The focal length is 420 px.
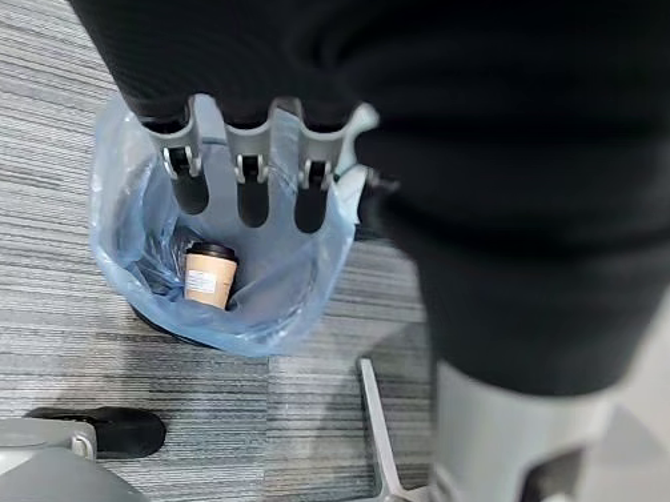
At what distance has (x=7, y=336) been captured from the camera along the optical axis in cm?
49.2

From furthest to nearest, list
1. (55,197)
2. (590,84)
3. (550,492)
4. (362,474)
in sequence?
(362,474) > (55,197) > (550,492) > (590,84)

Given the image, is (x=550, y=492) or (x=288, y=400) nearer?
(x=550, y=492)

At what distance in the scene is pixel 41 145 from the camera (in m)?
0.546

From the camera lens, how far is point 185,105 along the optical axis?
121mm

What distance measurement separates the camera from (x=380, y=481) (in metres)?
0.647

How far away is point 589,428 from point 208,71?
98mm

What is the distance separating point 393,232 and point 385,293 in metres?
0.654

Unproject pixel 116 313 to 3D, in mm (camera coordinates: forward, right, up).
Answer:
(545, -293, -84)

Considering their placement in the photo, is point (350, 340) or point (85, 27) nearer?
point (85, 27)

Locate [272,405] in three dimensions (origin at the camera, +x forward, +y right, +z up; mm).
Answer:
(609, -94, -233)

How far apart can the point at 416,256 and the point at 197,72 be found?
63mm

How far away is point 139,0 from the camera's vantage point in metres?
0.072

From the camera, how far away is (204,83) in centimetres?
9.5

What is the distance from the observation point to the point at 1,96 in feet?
1.769

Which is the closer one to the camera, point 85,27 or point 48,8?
point 85,27

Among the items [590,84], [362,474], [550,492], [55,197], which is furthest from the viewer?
[362,474]

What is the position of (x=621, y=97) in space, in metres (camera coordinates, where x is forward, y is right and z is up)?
(0.048, 0.031, 0.017)

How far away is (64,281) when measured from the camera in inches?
20.76

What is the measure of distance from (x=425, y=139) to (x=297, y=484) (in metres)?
0.657

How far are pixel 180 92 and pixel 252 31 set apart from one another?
0.032 metres

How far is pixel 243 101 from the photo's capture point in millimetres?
99

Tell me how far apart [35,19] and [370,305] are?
24.68 inches
